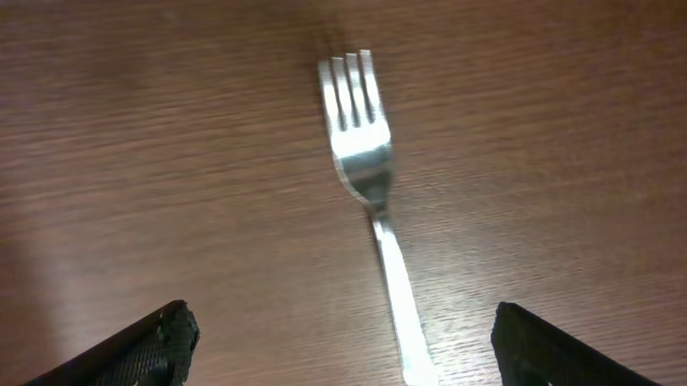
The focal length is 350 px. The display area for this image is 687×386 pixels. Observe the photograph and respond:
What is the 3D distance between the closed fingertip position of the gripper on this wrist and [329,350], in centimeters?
11.2

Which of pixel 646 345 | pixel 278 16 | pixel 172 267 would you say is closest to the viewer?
pixel 278 16

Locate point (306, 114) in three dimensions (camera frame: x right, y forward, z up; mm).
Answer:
(-16, 162, 36)

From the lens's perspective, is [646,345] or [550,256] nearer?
[550,256]

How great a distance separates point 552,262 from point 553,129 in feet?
0.243

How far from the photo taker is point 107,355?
6.4 cm

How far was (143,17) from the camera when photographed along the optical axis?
146mm

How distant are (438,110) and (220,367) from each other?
0.177 meters

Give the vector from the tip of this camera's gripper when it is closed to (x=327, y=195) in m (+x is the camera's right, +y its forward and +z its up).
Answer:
(-0.006, 0.077, 0.033)

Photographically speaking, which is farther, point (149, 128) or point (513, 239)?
point (513, 239)

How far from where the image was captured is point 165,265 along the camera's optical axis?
173 millimetres

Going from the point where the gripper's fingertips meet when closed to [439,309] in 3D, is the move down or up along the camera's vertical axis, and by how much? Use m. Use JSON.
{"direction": "down", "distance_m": 0.031}

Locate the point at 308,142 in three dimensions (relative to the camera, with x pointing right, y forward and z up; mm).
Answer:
(-15, 165, 23)

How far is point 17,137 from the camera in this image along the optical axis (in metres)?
0.153

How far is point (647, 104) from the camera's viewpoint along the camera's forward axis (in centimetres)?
17.6

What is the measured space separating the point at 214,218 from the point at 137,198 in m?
0.036

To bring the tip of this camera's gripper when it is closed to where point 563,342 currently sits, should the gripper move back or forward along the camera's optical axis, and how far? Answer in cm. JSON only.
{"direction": "back", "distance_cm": 2.6}

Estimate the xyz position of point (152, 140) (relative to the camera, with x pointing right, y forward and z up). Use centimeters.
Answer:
(-8.6, 15.8, 2.3)

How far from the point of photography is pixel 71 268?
0.169 metres

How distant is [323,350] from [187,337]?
11.6 cm

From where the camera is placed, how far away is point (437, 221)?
0.180 metres

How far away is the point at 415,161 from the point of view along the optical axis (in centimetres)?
17.2

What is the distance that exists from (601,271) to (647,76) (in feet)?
0.349

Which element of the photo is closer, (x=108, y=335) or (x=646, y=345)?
(x=108, y=335)

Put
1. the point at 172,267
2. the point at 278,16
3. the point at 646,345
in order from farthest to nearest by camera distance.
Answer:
1. the point at 646,345
2. the point at 172,267
3. the point at 278,16

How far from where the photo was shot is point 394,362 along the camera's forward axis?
0.653ft

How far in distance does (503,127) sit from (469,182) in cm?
3.2
